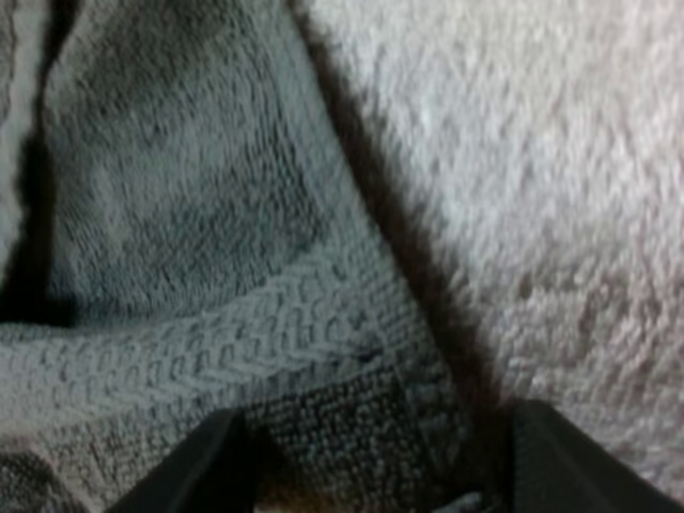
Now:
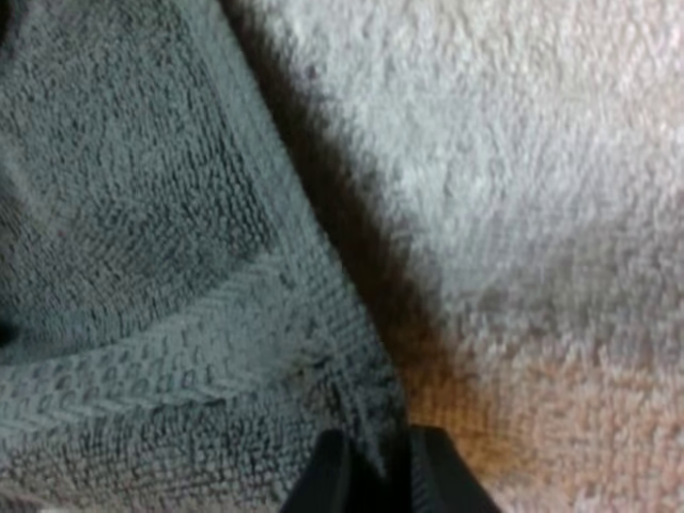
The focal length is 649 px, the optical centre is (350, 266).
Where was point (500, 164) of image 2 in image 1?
[655, 307]
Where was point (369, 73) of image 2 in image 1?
[504, 182]
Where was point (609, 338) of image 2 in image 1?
out of view
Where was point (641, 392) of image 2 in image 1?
out of view
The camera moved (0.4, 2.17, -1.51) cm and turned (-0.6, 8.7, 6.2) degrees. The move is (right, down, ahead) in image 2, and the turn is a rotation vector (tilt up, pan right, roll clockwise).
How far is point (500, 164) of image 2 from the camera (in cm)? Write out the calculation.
Match in image 1: (655, 307)
Lens distortion: small
With the camera's turn undone = (655, 307) rotated by (0.6, -8.7, -6.2) degrees = (544, 272)
Parallax in y = 272 - 164 = 108 px
Pixels from centre = 272 - 266 = 6 px
Depth = (focal length × move down - pixels from centre × move ahead) / parallax = (649 × 2.17 - 6 × (-1.51)) / 108 = (1408.33 - (-9.06)) / 108 = 1417.39 / 108 = 13.1 cm
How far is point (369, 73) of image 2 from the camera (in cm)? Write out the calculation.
Match in image 1: (504, 182)
Lens distortion: small
With the camera's turn undone = (504, 182) rotated by (0.6, -8.7, -6.2) degrees = (393, 167)
Parallax in y = 167 - 73 = 94 px
Pixels from centre = 167 - 266 = -99 px
Depth = (focal length × move down - pixels from centre × move ahead) / parallax = (649 × 2.17 - (-99) × (-1.51)) / 94 = (1408.33 - 149.49) / 94 = 1258.84 / 94 = 13.4 cm
